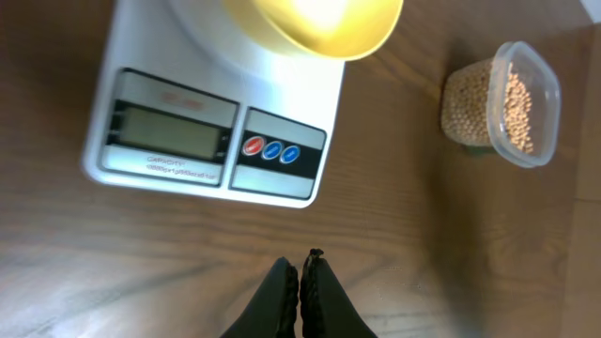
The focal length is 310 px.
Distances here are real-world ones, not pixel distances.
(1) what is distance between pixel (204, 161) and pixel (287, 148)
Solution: around 59 mm
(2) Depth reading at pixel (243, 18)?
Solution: around 154 mm
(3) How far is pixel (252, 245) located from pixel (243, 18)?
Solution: around 152 mm
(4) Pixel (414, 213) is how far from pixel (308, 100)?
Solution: around 197 mm
